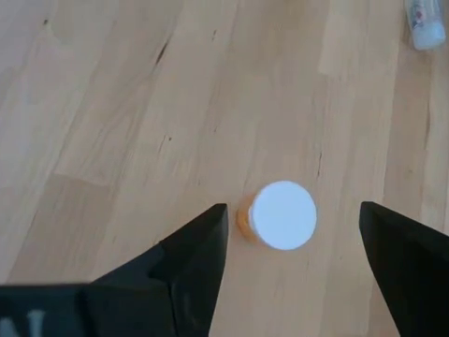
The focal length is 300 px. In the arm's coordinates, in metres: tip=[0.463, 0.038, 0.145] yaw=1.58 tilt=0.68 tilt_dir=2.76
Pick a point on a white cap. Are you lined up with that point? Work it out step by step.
White cap: pixel (282, 215)
Spot straight below the gripper: (226, 235)
Gap right in the picture ~ 0.026 m
Gap up in the picture ~ 0.011 m
Picture right, in the arm's axes = (cos(yaw), sin(yaw)) = (cos(1.58), sin(1.58)) = (-0.009, 1.000)
Picture up, in the arm's axes = (-sin(yaw), cos(yaw)) = (-1.000, -0.009)
Move = gap right * picture right + gap up * picture up = 0.026 * (-0.009, 1.000) + 0.011 * (-1.000, -0.009) = (-0.011, 0.026) m
New position = tip + move = (0.463, 0.038) + (-0.011, 0.026) = (0.452, 0.064) m
Length of the move = sqrt((-0.011)**2 + 0.026**2) = 0.028 m
Lined up (within 0.02 m)? 0.028 >= 0.02, so no
